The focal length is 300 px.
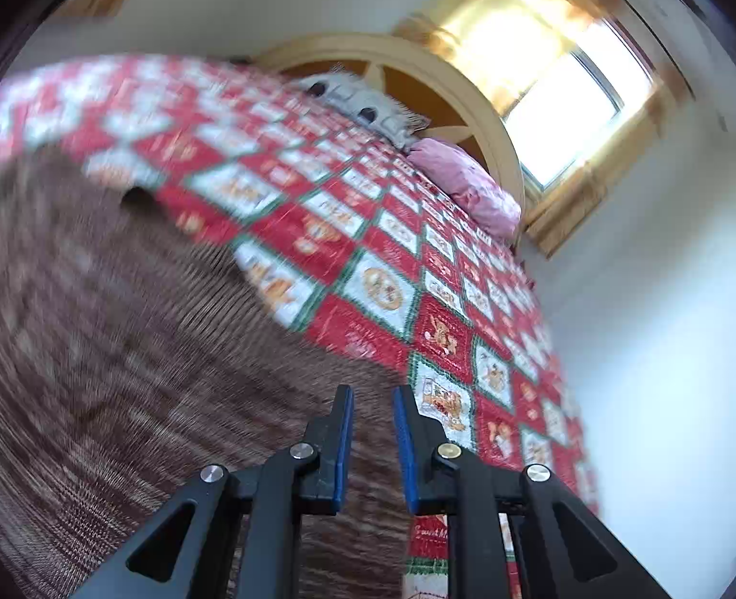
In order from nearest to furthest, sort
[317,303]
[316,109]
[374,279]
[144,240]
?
[144,240]
[317,303]
[374,279]
[316,109]

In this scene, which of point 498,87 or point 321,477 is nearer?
point 321,477

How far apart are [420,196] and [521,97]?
45.63 inches

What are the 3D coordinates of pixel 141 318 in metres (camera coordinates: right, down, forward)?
(-0.114, 0.008, 0.116)

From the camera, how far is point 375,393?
0.165 metres

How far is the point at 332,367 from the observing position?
160 mm

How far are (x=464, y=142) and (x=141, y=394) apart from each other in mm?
1628

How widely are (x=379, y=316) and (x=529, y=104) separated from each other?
1731 mm

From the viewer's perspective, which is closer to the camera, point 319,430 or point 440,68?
point 319,430

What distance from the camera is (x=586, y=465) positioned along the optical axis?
377 mm

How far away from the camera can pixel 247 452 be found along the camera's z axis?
0.107m

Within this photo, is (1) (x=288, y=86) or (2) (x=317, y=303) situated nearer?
(2) (x=317, y=303)

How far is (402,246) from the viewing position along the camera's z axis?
0.415 m

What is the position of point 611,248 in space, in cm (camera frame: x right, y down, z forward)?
(163.2, -37.0, 146.8)

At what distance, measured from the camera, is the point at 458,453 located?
0.070 m

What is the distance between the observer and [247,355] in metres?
0.140

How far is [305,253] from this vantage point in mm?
256

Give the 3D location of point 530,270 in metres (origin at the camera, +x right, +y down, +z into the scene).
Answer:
(1.014, -0.193, 1.656)

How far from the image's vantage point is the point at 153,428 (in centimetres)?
8.8

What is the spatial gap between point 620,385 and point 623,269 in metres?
0.833

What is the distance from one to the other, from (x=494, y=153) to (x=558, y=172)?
1.554ft

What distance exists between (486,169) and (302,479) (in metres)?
1.643

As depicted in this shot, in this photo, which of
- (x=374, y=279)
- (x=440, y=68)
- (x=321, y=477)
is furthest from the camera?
(x=440, y=68)
